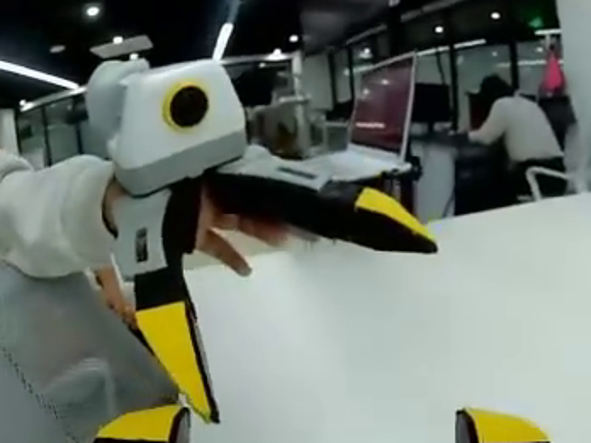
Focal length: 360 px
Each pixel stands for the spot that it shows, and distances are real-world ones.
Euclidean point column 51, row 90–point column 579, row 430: 5625mm
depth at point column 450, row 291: 440mm
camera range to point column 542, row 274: 443mm
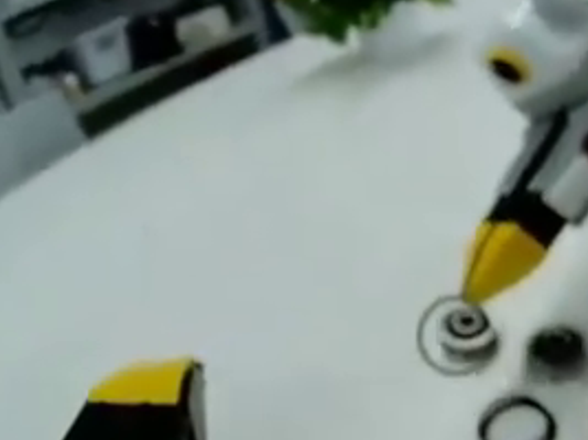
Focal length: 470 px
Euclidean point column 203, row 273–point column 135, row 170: 418mm
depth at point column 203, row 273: 487mm
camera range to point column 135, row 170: 827mm
